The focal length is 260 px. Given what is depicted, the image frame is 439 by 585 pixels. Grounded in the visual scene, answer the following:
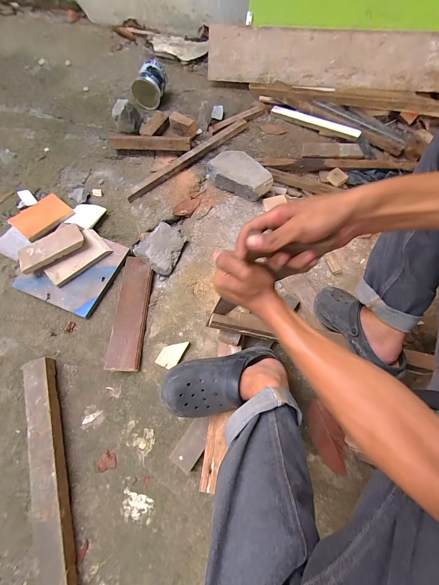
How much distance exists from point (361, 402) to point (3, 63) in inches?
67.20

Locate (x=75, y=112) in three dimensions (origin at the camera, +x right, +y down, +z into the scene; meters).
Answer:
(-0.571, -0.717, 1.036)

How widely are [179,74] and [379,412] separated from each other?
1.41m

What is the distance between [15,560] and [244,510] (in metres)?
0.59

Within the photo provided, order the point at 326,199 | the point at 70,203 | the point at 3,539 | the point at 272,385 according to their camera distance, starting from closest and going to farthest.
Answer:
1. the point at 326,199
2. the point at 272,385
3. the point at 3,539
4. the point at 70,203

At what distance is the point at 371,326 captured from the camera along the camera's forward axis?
0.54m

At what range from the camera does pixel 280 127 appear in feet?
3.40

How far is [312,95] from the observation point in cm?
98.2

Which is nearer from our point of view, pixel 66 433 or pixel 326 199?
pixel 326 199

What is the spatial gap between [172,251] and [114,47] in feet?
3.63

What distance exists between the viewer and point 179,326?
0.73 m

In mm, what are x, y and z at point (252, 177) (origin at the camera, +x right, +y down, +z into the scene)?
(108, -375, 842)

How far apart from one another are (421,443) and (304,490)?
0.621 ft

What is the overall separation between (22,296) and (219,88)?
1.10 metres

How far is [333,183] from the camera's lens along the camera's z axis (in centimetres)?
89.5

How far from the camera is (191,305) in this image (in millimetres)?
753

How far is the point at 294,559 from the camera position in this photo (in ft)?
0.88

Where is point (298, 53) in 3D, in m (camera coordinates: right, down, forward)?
(0.314, -0.951, 1.035)

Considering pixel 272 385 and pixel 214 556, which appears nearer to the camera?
pixel 214 556

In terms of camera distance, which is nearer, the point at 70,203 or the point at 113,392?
the point at 113,392

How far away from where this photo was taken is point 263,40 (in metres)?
1.01

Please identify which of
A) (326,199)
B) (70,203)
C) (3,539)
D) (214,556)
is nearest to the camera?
(326,199)

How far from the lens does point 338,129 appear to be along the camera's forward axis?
976 mm
